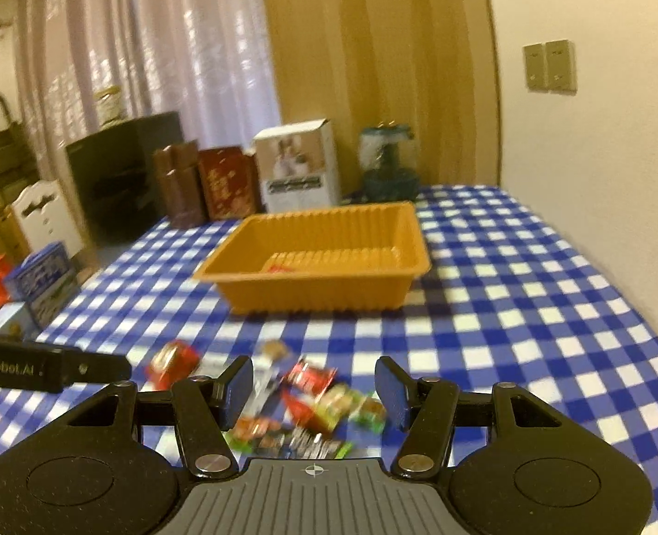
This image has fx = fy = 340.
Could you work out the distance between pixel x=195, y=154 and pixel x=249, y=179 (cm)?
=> 14.4 cm
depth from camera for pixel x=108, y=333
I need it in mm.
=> 412 mm
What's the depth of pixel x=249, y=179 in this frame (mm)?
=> 704 mm
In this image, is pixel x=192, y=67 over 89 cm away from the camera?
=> Yes
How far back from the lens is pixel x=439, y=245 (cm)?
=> 53.4 cm
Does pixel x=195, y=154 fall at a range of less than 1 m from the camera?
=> Yes
